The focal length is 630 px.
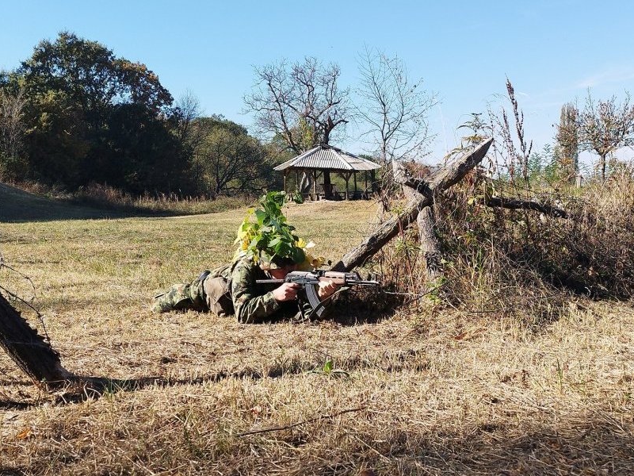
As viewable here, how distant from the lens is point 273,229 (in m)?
5.80

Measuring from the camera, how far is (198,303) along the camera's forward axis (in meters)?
6.32

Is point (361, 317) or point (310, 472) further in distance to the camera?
point (361, 317)

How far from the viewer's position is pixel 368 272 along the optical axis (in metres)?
6.72

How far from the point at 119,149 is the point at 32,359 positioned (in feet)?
120

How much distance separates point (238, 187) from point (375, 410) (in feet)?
154

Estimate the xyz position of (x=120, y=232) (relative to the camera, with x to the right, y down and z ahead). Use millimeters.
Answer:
(-5278, -138, 16817)

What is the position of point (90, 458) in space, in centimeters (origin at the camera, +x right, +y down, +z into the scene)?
(-102, 99, 280)

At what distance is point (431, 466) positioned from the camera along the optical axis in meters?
2.76

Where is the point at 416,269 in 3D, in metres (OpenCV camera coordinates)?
(0.96, 0.30, 6.19)

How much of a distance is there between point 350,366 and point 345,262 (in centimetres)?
197

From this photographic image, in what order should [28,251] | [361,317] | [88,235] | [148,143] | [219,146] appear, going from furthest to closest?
[219,146] > [148,143] > [88,235] > [28,251] > [361,317]

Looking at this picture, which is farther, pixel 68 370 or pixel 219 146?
pixel 219 146

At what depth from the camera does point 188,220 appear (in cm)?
2561

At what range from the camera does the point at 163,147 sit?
127 ft

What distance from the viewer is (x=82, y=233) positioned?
16.3 m

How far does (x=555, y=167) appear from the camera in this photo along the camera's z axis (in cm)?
705

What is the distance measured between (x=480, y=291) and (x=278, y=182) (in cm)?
4474

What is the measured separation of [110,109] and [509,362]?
40.7 m

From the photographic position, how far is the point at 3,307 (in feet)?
11.4

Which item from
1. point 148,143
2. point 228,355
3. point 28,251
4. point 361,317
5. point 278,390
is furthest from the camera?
point 148,143

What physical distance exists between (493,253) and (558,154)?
2.20 meters

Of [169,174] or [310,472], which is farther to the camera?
[169,174]
